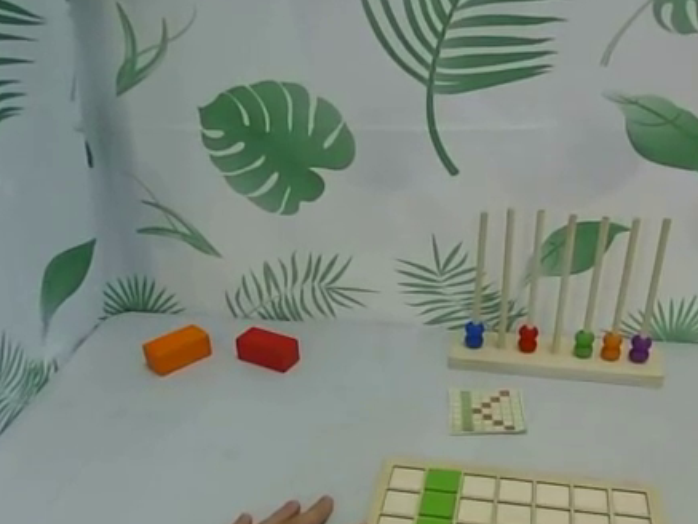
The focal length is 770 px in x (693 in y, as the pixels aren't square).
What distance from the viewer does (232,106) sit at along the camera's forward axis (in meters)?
0.72

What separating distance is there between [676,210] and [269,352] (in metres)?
0.42

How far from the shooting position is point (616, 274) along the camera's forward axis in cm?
71.3

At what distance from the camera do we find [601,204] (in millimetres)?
705

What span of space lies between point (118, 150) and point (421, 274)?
1.074 ft

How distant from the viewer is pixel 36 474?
65.1 centimetres

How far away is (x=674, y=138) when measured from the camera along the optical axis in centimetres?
66.1

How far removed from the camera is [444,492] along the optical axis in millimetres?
593

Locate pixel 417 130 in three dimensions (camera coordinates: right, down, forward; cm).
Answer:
(6.3, -13.2, 70.7)

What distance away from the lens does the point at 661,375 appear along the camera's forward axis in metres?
0.72

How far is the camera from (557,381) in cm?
72.5

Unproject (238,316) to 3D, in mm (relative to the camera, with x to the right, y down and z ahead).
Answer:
(-121, 68, 864)

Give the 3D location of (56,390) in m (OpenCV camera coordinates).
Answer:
(-0.281, 0.139, 0.759)

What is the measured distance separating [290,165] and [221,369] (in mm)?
234

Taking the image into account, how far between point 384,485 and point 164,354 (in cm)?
28.6

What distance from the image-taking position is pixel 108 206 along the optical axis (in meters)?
0.81
